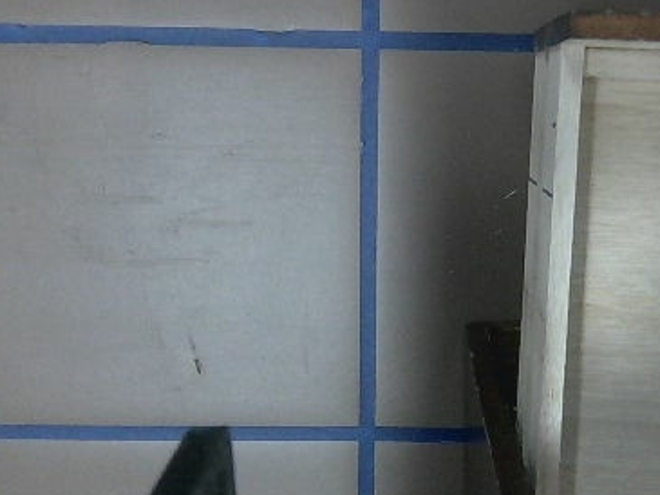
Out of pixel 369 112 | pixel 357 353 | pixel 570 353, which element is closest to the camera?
pixel 570 353

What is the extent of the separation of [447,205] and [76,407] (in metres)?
0.25

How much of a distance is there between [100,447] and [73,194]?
0.514 feet

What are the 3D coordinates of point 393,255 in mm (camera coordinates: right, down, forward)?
(37, 5, 491)

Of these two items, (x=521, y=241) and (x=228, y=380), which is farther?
(x=228, y=380)

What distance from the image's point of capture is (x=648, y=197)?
0.35 metres

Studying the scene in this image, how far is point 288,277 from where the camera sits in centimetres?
50.0

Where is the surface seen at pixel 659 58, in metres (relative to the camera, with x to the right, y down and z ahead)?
(0.127, -0.073, 0.315)

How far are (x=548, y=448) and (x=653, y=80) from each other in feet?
0.53

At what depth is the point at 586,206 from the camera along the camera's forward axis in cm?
35.1

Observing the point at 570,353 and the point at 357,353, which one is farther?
the point at 357,353

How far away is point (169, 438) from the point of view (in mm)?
532

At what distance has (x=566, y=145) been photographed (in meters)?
0.31

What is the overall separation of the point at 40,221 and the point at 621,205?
326mm

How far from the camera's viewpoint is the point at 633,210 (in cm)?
35.0

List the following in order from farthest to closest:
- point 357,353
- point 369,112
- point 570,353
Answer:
point 357,353
point 369,112
point 570,353

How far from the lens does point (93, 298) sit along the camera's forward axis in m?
0.51

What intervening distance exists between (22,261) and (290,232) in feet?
0.51

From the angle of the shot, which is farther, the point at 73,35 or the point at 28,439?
the point at 28,439

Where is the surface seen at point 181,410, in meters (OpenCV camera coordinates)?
(-0.088, 0.099, 0.527)

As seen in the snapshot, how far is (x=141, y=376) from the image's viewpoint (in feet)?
1.72

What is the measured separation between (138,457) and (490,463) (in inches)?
9.75

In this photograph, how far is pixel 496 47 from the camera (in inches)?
17.95
